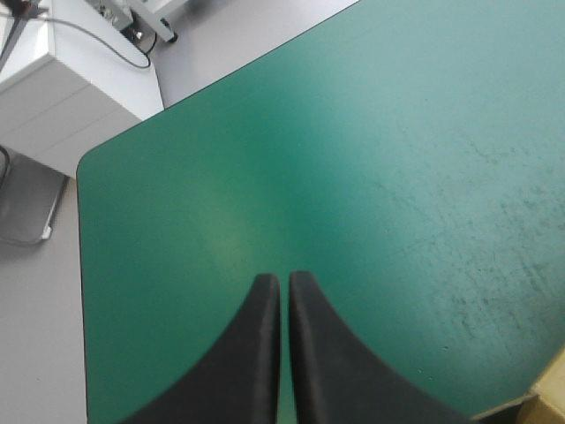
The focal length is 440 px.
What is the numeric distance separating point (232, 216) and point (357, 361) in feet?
1.536

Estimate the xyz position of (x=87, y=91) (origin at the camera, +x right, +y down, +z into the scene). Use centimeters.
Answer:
(-62.7, -32.4, 144.5)

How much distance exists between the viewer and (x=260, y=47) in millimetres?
1807

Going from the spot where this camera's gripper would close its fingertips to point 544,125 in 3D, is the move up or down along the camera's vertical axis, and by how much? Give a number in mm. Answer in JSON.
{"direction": "up", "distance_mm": 94}

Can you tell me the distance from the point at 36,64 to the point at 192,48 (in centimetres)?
80.5

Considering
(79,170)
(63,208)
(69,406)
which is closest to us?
(79,170)

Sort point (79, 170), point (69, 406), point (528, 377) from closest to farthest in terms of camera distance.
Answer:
1. point (528, 377)
2. point (79, 170)
3. point (69, 406)

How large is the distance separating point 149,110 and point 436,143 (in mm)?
1477

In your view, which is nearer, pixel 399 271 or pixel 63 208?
pixel 399 271

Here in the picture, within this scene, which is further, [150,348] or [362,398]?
[150,348]

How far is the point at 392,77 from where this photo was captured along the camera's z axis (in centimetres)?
52.7

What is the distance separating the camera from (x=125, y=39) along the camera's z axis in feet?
6.301

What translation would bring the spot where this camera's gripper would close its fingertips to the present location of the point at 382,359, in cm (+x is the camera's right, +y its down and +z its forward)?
(9.4, 12.5, 28.6)

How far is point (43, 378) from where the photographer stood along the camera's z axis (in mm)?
1613

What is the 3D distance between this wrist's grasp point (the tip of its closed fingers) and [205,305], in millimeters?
405

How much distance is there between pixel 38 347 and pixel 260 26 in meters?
1.555

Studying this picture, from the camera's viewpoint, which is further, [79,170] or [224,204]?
[79,170]

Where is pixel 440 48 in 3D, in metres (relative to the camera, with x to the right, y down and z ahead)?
(0.190, -0.166, 0.516)

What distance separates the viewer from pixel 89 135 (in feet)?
5.343

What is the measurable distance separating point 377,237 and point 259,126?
0.221 metres

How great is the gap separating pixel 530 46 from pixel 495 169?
0.488 feet

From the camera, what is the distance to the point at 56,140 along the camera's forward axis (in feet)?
5.230

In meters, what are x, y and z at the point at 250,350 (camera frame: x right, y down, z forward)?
(-0.005, 0.029, 0.079)

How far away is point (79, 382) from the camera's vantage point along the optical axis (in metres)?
1.541

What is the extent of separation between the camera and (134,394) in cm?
49.4

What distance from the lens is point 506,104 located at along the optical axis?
0.456m

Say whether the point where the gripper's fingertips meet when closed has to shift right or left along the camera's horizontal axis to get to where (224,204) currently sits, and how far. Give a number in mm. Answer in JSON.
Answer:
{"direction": "left", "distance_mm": 70}
